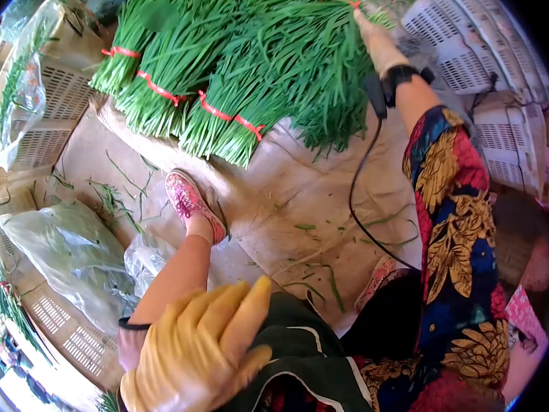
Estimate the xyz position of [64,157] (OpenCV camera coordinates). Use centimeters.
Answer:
(-85.3, -21.1, 52.2)

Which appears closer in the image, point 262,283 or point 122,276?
point 262,283

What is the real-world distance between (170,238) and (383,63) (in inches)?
27.57

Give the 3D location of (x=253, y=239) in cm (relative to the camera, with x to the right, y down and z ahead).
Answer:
(-5.6, 9.3, 57.5)

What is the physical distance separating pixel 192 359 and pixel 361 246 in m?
0.63

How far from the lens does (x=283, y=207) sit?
59.3 cm

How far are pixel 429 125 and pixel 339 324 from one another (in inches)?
30.42

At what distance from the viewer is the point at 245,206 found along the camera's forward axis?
542 mm

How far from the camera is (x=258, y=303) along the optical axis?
139mm

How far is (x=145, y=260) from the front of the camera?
0.45m

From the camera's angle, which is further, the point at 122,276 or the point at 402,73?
the point at 122,276

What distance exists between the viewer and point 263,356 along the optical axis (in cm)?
14.4

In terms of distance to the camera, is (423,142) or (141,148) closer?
(423,142)

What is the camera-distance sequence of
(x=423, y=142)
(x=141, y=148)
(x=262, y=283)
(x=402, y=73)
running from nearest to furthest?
(x=262, y=283) < (x=423, y=142) < (x=402, y=73) < (x=141, y=148)

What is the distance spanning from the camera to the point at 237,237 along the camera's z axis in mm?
596

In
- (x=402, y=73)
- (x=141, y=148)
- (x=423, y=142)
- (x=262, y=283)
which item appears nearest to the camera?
(x=262, y=283)

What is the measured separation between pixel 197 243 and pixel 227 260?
0.696ft

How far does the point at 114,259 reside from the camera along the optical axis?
0.51 m

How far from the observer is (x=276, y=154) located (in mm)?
572

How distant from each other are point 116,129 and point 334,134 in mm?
664

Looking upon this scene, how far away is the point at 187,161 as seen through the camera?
0.54 metres

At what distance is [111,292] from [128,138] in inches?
20.19

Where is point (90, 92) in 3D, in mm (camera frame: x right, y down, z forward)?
(-603, -394, 423)
